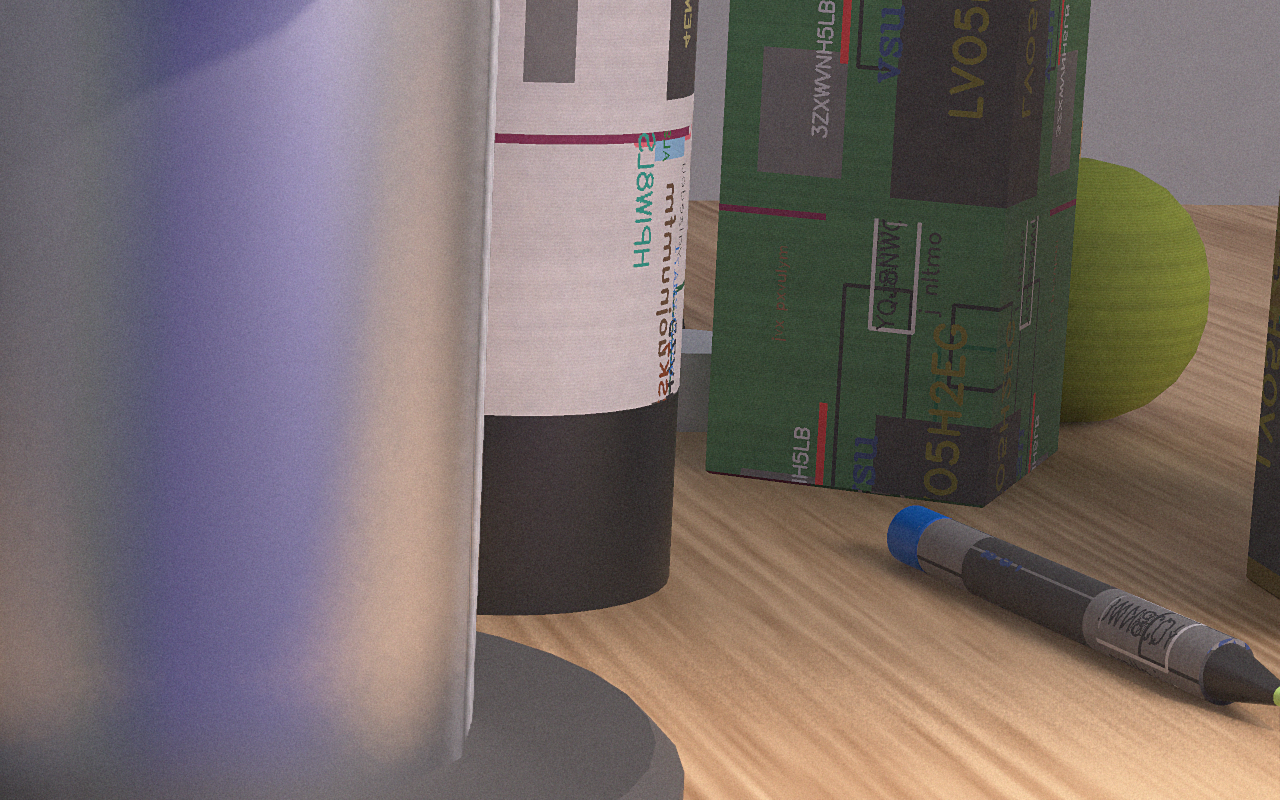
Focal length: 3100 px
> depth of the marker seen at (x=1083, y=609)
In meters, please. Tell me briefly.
Somewhere near 0.599 metres.
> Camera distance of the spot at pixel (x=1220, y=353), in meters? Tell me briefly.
About 0.949 metres.
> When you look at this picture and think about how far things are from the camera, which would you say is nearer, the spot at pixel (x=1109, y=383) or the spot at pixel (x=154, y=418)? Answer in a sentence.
It looks like the spot at pixel (x=154, y=418) is nearer.
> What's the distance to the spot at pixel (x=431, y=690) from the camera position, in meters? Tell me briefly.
0.395 metres.
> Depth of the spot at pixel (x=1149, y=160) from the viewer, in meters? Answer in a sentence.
It's about 3.822 metres away.
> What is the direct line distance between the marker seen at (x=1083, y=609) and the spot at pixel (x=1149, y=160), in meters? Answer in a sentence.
It's about 3.285 metres.
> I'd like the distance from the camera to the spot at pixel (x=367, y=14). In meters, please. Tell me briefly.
About 0.366 metres from the camera.
